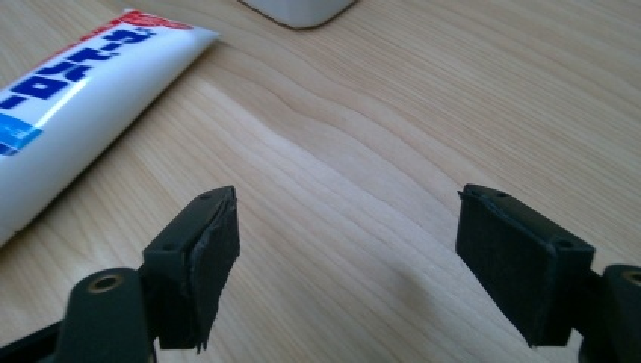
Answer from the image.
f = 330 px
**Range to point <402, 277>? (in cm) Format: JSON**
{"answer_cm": 12.5}

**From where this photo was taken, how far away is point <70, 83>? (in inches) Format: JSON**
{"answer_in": 5.2}

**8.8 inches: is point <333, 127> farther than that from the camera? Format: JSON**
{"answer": false}

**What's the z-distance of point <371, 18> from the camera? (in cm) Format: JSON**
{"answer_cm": 19.4}

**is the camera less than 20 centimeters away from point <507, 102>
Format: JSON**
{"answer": true}

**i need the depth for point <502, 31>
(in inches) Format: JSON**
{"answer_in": 7.4}

